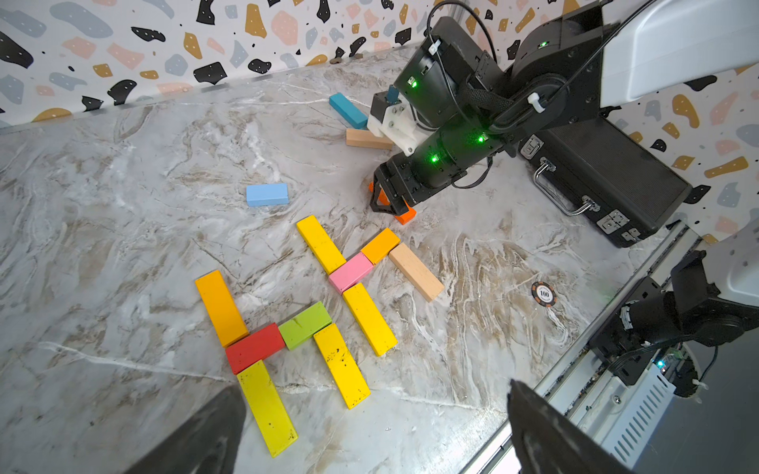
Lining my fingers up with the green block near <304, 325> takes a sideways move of 8.7 centimeters to the left.
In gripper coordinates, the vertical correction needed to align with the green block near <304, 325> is 14.2 centimeters down.
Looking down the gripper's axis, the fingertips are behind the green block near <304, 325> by 19.1 centimeters.
